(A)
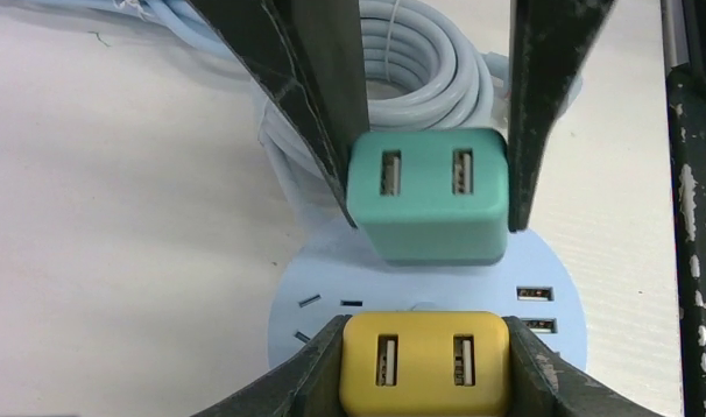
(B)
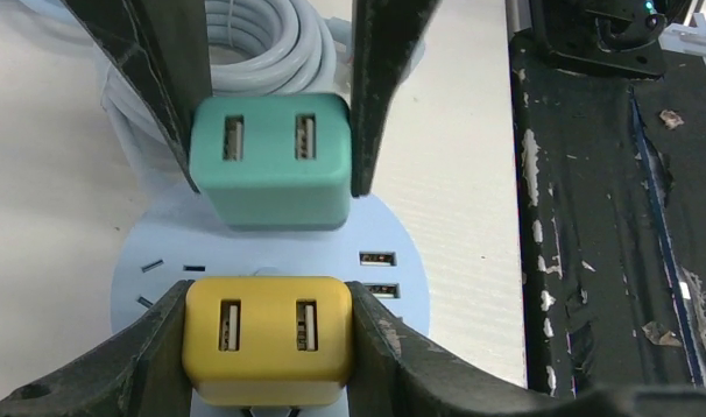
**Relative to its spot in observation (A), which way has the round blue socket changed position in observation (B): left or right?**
left

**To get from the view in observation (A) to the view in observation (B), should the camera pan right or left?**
right

